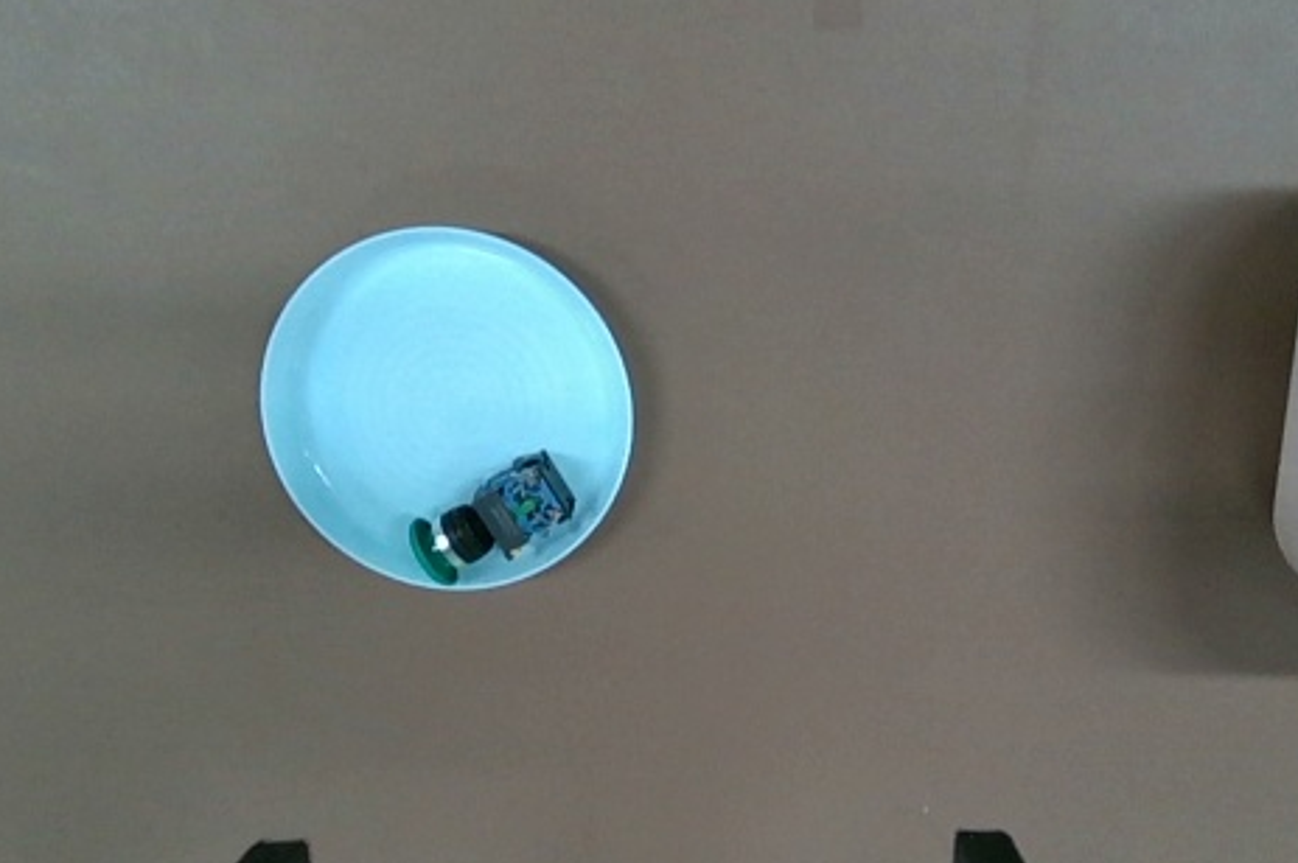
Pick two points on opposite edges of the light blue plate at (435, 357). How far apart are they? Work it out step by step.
True span: about 18.3 cm
Edge pixels: (323, 533), (572, 283)
Apparent span = sqrt((572 - 323)^2 + (533 - 283)^2) = 353 px
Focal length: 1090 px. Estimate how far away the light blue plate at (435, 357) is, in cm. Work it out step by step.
Distance = focal length * true span / apparent span = 1090 * 18.3 / 353 = 56.5 cm
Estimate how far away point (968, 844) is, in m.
0.140
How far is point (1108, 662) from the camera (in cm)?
58.2
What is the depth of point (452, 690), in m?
0.593
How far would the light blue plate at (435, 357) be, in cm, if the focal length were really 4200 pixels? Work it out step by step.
Distance = focal length * true span / apparent span = 4200 * 18.3 / 353 = 217.7 cm
